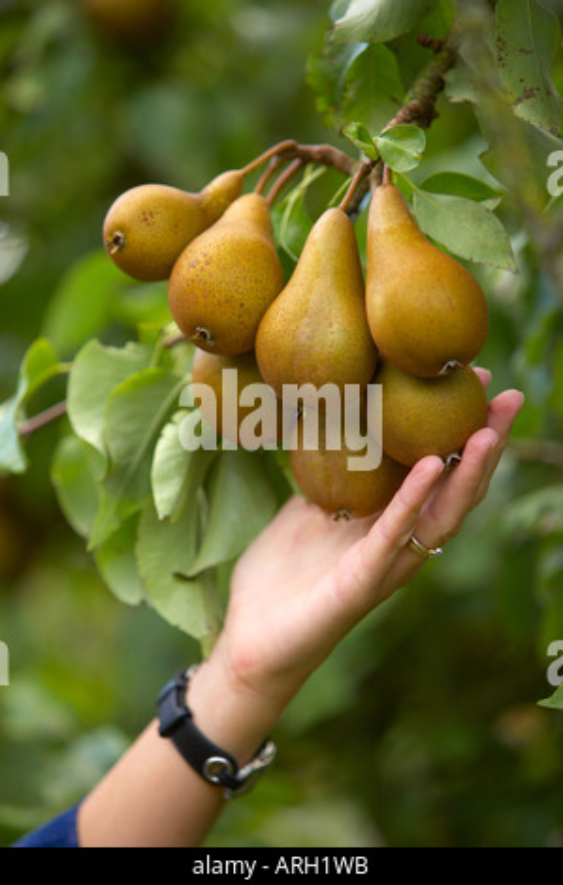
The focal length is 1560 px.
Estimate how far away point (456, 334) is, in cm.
65.5
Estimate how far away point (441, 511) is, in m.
0.712
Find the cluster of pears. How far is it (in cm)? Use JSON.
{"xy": [319, 322], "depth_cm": 66.9}
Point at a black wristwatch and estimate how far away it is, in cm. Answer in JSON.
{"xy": [204, 746], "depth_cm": 83.4}
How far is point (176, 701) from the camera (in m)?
0.858
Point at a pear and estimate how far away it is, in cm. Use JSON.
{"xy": [321, 315], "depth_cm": 67.1}
